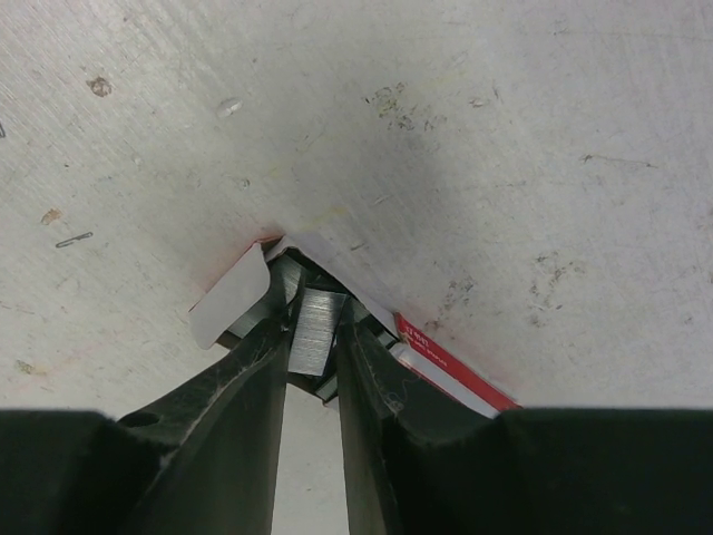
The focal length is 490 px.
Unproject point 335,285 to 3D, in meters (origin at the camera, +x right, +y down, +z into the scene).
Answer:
(-0.006, 0.005, 0.146)

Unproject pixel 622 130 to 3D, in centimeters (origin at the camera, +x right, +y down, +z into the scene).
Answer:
(7.1, -3.7, 13.5)

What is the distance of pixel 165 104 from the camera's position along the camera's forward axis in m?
0.121

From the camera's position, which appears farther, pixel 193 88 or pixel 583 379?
pixel 583 379

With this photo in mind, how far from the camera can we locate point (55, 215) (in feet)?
0.442

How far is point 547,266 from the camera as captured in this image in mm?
157

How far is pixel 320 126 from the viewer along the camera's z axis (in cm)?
12.7

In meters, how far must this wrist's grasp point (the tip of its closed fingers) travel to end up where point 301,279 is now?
0.015

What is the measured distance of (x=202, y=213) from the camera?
0.138m

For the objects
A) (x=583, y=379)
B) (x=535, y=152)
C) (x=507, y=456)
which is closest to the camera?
(x=507, y=456)

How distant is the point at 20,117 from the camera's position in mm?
119

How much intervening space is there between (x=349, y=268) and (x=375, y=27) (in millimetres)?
68

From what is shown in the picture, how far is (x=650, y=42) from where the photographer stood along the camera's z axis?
12.3 cm

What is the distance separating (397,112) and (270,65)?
3.4cm

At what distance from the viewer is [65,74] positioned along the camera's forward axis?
11.5 centimetres

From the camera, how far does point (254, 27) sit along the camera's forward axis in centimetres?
11.4

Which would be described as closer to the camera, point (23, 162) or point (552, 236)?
point (23, 162)

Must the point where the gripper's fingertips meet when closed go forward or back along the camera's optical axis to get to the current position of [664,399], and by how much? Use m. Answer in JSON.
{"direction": "forward", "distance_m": 0.045}

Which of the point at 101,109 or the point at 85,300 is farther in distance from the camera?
the point at 85,300

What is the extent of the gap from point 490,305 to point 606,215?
1.72 inches

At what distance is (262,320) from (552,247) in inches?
3.57

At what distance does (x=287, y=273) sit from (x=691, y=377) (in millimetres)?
157

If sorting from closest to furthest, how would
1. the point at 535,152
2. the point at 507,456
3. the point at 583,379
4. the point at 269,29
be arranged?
the point at 507,456 < the point at 269,29 < the point at 535,152 < the point at 583,379

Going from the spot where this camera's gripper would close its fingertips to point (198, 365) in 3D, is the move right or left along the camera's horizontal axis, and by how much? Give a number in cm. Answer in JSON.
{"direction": "left", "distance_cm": 4.2}

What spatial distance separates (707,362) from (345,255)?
141 mm

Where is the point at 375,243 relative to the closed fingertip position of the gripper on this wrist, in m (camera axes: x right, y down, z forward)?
(0.020, -0.025, -0.001)

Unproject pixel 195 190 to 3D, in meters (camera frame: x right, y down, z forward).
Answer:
(-0.046, -0.022, 0.134)
